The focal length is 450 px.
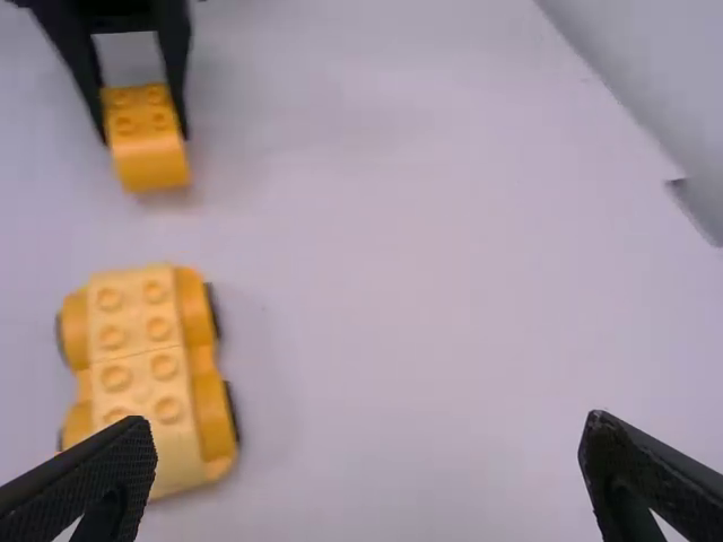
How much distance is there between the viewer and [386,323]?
0.24 metres

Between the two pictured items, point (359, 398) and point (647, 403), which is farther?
point (647, 403)

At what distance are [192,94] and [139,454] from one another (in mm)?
269

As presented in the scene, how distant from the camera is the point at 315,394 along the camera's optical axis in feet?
0.69

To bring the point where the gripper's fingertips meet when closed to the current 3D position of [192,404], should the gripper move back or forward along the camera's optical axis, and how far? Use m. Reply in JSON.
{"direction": "forward", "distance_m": 0.069}

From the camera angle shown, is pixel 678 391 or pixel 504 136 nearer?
pixel 678 391

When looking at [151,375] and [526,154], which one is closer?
[151,375]

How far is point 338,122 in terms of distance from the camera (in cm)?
31.1

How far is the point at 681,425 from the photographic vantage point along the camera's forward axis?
0.804ft

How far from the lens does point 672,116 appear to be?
38.8cm

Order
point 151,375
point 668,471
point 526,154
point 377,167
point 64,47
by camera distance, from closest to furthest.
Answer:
point 668,471 < point 151,375 < point 64,47 < point 377,167 < point 526,154

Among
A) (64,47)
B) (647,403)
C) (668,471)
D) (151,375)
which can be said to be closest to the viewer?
(668,471)

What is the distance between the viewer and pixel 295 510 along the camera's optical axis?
0.601 ft

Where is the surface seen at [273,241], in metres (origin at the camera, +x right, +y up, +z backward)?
(-0.050, 0.020, -0.249)

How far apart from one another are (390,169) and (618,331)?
0.579 feet

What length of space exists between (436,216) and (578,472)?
0.536 ft

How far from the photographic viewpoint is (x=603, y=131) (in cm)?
38.0

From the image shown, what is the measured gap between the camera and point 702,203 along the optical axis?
378mm

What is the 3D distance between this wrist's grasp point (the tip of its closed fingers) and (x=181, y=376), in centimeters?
9.9

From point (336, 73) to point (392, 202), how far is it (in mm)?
128

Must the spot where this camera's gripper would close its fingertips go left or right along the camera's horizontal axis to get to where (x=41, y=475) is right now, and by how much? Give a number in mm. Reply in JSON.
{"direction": "left", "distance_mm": 50}

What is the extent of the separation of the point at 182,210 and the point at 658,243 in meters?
0.33

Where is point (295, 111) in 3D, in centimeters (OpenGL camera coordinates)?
(-4.7, 11.5, -30.8)

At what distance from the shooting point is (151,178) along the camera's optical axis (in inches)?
8.86

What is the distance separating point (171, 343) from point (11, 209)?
0.436 feet

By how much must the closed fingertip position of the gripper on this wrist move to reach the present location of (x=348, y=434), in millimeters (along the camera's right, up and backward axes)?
(-7, -38, -109)

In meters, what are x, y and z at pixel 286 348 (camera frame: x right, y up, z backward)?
(-0.038, -0.035, -0.219)
